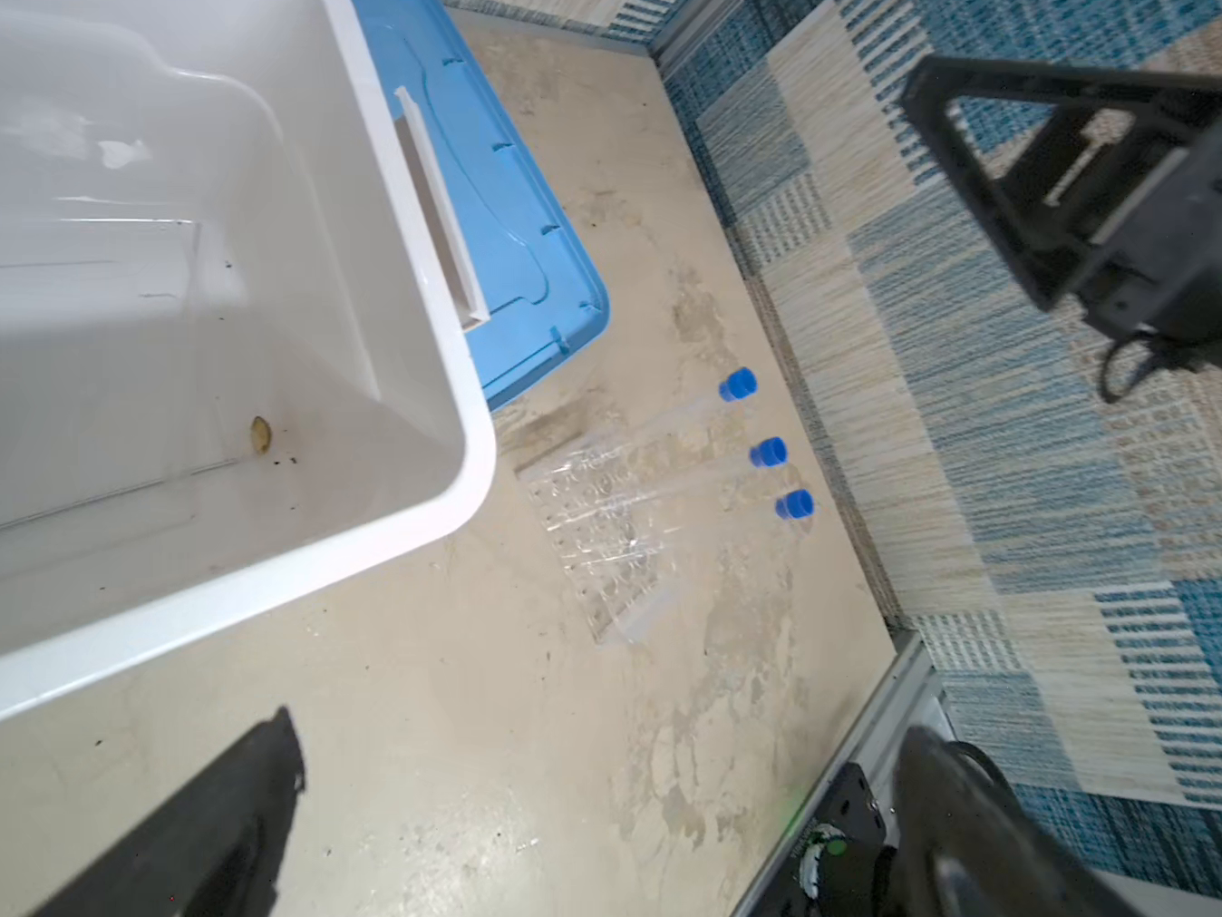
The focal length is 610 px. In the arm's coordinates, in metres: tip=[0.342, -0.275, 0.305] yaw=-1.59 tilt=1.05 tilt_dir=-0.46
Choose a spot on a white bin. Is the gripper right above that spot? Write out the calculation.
White bin: at (90, 196)
Where the gripper would land: (243, 734)
Offset right in the image ≈ -0.126 m
Offset up in the image ≈ 0.241 m
Image right, in the arm's axes = (cos(yaw), sin(yaw)) = (cos(-1.59), sin(-1.59)) = (-0.019, -1.000)
Image up, in the arm's axes = (-sin(yaw), cos(yaw)) = (1.000, -0.019)
Move = offset right × image right + offset up × image up = -0.126 × (-0.019, -1.000) + 0.241 × (1.000, -0.019) = (0.243, 0.121) m
Goal = tip + move = (0.342, -0.275) + (0.243, 0.121) = (0.585, -0.154) m
Distance to move = √(0.243² + 0.121²) = 0.271 m
Lined up (within 0.02 m)? 0.271 ≥ 0.02, so no
